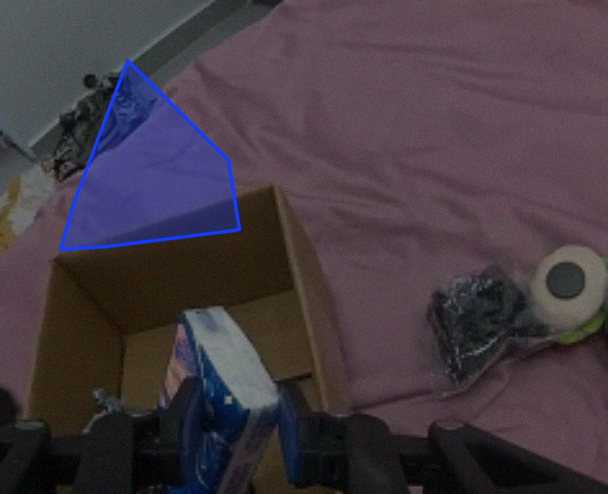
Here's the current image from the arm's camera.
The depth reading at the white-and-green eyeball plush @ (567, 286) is 25 centimetres.
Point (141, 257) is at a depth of 29 centimetres.
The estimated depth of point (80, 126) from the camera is 119 centimetres.
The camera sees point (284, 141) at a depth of 42 centimetres.
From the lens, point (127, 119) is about 119 centimetres away.
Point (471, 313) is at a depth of 27 centimetres.
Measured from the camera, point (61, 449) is 8 centimetres away.
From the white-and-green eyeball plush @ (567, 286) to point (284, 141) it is 26 centimetres.
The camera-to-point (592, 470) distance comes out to 22 centimetres.
